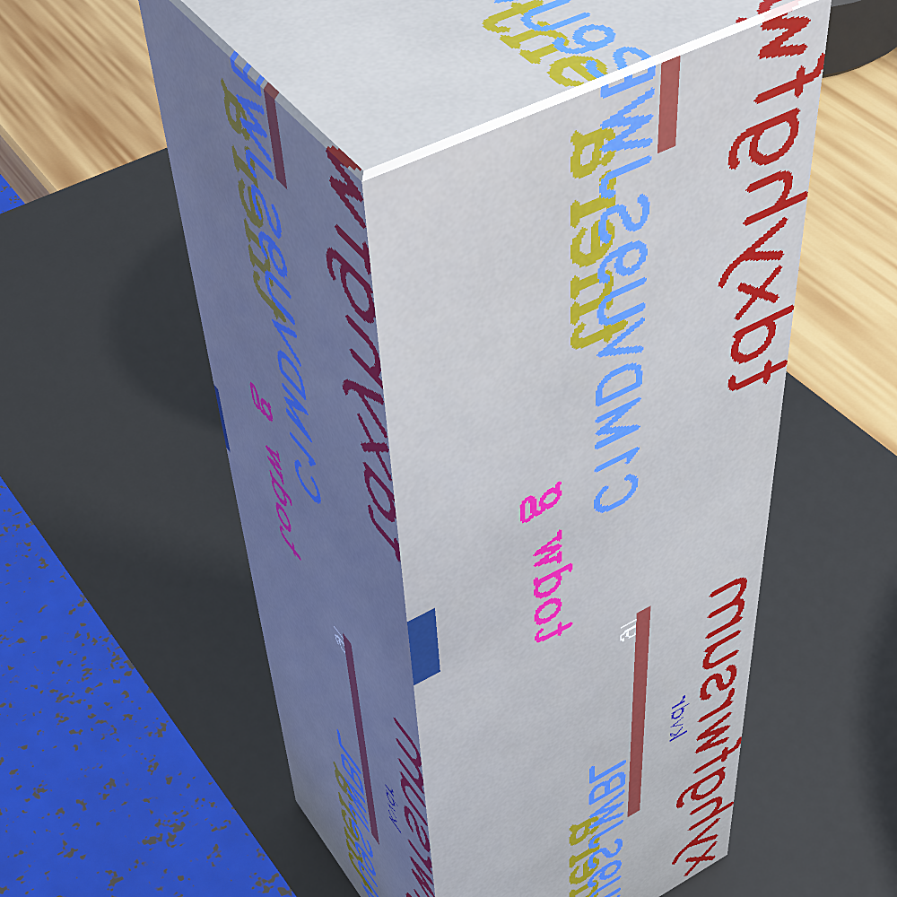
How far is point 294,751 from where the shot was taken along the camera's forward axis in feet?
1.208

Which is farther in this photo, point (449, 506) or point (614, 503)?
point (614, 503)

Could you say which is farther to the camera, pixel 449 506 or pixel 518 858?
pixel 518 858

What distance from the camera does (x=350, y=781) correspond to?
1.096ft

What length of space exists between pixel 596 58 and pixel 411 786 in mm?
138

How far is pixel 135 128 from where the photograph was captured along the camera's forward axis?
1.970 ft

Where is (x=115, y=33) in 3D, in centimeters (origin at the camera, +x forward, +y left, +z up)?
(64.9, 12.9, 16.1)

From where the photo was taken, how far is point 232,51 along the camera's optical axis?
0.729 ft

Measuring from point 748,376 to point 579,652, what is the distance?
57 mm

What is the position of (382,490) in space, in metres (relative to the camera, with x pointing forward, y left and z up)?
(0.241, 0.010, -0.006)

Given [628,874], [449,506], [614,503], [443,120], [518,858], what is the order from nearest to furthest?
[443,120]
[449,506]
[614,503]
[518,858]
[628,874]

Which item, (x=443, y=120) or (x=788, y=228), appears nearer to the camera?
(x=443, y=120)

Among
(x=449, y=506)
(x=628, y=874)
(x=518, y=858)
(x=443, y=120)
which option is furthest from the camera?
(x=628, y=874)

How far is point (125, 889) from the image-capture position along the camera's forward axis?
1437 mm

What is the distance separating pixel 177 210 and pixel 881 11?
25.6cm

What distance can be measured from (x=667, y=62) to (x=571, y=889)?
188 millimetres

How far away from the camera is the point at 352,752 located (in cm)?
32.3

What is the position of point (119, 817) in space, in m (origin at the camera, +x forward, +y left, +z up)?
(1.490, 0.293, -0.329)

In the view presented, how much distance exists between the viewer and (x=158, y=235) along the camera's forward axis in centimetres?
55.3

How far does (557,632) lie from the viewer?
28.2cm

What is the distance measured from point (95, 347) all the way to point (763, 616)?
8.70 inches

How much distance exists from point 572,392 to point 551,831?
11.2 centimetres

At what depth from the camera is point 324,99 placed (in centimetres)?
21.2
